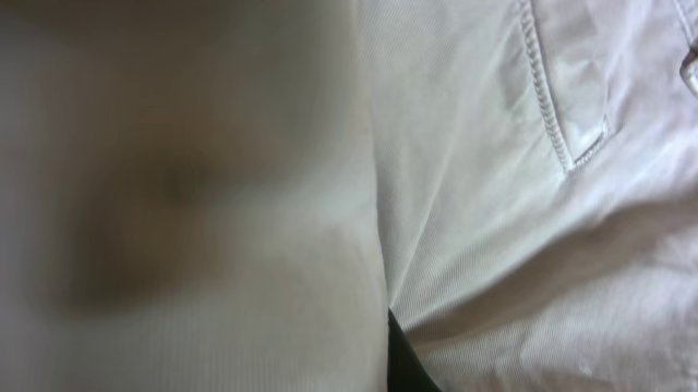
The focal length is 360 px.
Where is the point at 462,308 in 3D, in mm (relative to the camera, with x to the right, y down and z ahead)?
(55, 55, 173)

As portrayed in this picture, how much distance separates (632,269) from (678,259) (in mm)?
42

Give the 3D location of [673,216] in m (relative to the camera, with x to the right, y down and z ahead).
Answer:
(0.204, 0.012, 0.221)

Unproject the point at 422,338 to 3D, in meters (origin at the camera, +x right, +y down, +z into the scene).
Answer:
(0.033, 0.066, 0.164)

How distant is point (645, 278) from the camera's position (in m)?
0.21

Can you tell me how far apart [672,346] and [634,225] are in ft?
0.25

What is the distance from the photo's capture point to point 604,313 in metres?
0.20

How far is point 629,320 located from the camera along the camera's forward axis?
20.2 cm

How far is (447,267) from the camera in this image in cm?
16.2

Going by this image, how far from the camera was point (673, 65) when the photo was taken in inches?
8.48

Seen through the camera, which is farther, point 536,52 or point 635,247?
point 635,247

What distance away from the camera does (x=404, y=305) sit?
151mm

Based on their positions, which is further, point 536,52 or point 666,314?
point 666,314

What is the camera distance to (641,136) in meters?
0.21

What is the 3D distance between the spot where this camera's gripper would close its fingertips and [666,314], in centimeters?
22.8

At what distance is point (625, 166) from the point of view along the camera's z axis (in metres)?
0.20

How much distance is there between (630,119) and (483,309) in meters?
0.14

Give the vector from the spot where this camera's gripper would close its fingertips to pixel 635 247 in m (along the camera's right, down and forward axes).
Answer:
(0.171, -0.003, 0.114)

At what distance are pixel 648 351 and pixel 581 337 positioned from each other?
54 mm

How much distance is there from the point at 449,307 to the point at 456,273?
0.057ft

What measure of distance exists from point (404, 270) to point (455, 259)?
3.0cm

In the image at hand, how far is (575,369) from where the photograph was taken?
0.18m

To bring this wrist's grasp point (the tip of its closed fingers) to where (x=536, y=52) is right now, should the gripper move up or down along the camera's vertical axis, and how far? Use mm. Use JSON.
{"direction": "up", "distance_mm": 102}
